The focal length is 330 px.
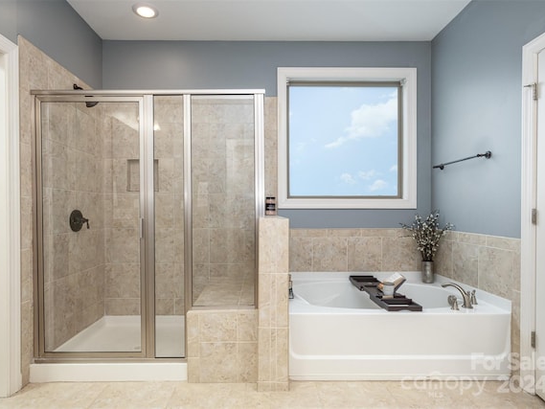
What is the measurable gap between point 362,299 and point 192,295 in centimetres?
145

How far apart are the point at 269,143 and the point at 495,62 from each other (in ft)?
5.64

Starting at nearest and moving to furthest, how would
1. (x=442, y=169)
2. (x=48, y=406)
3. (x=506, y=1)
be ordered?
(x=48, y=406) < (x=506, y=1) < (x=442, y=169)

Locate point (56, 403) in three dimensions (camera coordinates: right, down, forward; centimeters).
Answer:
(-122, 113, 182)

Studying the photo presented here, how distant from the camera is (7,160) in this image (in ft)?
6.03

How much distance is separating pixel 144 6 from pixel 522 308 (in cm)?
325

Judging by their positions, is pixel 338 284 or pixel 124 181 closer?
pixel 124 181

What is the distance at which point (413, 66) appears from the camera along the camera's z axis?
302 cm

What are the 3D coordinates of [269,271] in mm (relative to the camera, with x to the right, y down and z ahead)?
(-19, 399, 1944)

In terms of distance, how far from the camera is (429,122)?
3.03 metres

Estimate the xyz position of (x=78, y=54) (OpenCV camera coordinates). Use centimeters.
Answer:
(-152, -118, 252)

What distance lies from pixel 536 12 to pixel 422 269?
1.96 meters

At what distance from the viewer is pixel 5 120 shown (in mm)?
1835

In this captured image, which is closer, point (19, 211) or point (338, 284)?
point (19, 211)

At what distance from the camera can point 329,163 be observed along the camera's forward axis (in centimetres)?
313

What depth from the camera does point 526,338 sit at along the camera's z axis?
1.98 m

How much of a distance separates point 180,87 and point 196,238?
1556 mm

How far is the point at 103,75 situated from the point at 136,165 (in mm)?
1406

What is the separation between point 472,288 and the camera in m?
2.43

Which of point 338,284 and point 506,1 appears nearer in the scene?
point 506,1

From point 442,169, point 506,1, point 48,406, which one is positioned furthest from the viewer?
point 442,169

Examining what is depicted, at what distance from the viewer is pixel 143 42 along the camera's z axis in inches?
115

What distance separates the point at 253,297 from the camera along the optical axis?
6.98 feet
